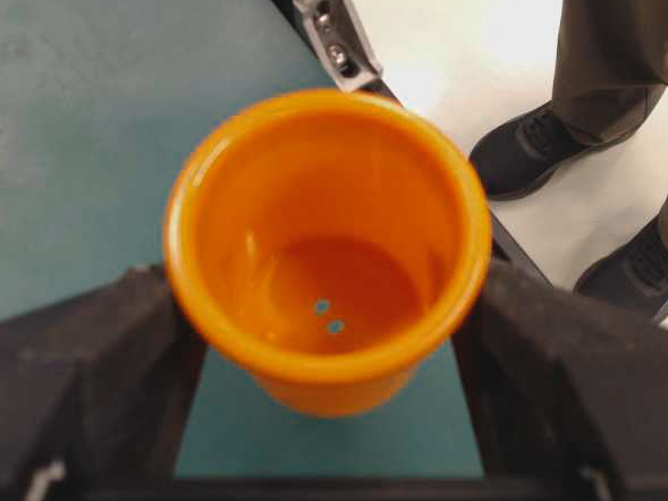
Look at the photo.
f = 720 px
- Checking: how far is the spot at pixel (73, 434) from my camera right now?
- 10.0 centimetres
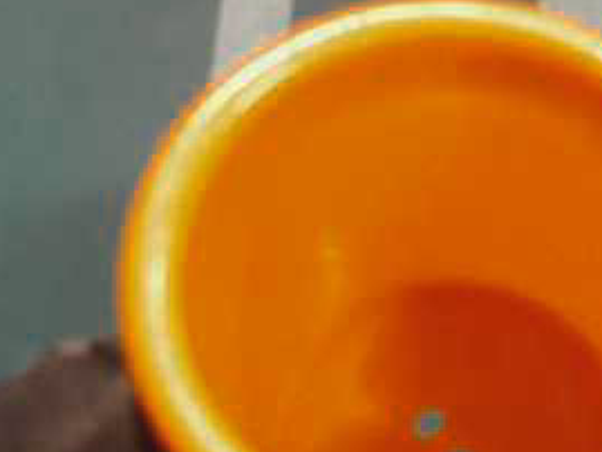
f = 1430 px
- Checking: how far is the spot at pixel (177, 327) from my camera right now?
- 12.6 centimetres
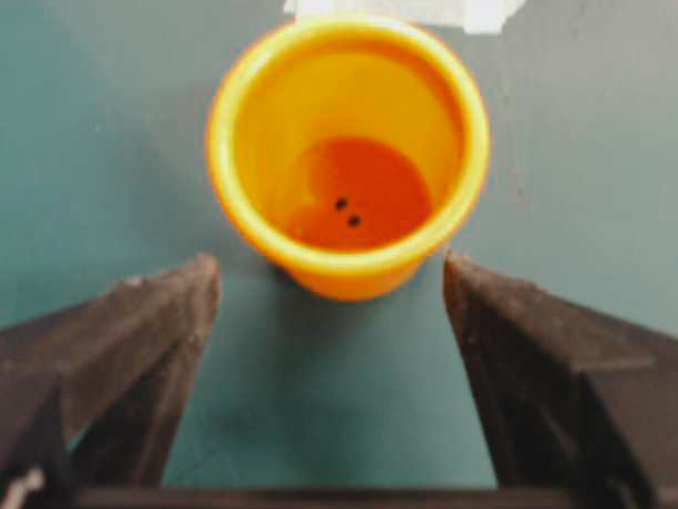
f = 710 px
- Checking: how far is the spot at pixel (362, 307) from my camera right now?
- 19.0 centimetres
